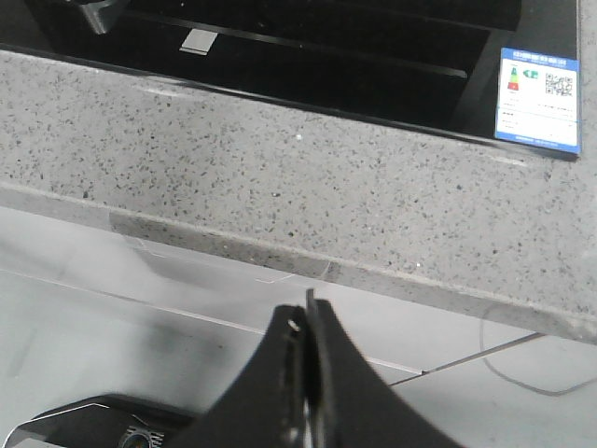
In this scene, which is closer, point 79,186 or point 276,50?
point 79,186

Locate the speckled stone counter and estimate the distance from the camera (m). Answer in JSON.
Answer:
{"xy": [308, 196], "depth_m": 0.246}

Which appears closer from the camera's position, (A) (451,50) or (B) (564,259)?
(B) (564,259)

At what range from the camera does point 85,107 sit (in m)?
0.269

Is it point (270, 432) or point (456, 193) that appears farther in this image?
point (456, 193)

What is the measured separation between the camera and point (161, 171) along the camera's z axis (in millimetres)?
252

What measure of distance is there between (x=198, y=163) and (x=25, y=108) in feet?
0.358

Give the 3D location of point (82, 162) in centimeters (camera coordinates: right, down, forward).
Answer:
(-11.7, -2.8, 25.4)

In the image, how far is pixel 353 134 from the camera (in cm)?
26.1

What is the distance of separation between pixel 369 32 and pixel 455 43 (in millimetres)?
52

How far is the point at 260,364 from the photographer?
0.084 m

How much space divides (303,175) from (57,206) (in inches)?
5.27

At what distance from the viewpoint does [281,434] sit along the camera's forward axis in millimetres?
64

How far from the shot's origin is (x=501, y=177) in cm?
25.1

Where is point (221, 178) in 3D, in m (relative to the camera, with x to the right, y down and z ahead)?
(-0.040, -0.019, 0.250)

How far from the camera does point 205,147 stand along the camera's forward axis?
0.258 metres

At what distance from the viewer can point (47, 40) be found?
28.5cm

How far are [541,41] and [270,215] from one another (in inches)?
7.73
